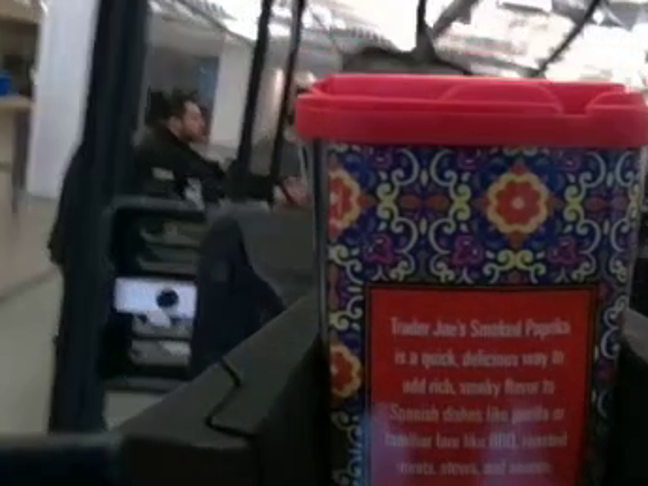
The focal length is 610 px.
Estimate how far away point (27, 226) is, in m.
4.675
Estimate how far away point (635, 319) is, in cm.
8.9
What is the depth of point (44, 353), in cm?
292.9
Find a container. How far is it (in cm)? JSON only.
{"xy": [481, 174], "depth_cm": 7.1}
